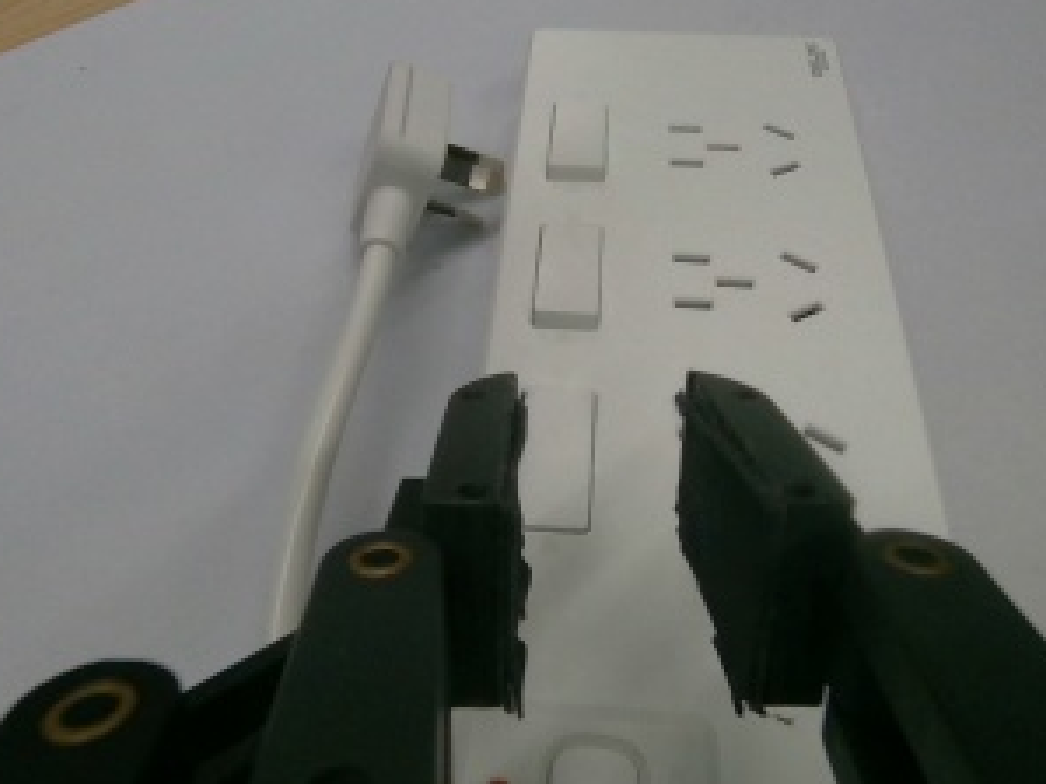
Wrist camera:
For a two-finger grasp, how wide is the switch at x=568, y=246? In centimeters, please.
1.3 cm

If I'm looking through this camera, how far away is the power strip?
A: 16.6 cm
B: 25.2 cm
A

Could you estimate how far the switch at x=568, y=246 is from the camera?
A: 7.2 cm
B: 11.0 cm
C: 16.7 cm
C

